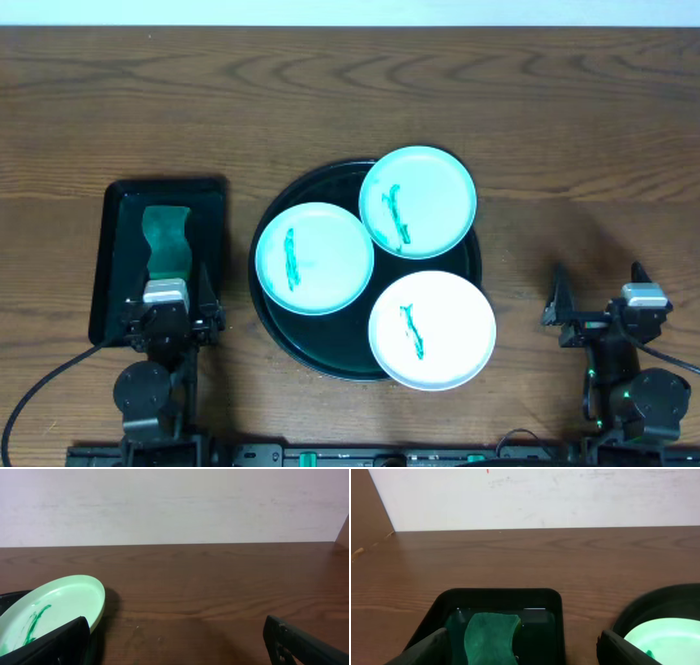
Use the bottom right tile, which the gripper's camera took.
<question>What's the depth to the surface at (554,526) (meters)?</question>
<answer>0.601 meters</answer>
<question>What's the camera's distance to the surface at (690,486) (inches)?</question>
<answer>19.8 inches</answer>
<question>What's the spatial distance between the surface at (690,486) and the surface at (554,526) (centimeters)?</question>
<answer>34.1 centimeters</answer>
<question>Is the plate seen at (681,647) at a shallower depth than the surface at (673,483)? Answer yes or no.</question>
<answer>yes</answer>
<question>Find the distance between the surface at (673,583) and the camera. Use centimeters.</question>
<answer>36.6 centimeters</answer>
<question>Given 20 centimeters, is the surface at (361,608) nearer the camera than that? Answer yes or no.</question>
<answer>no</answer>
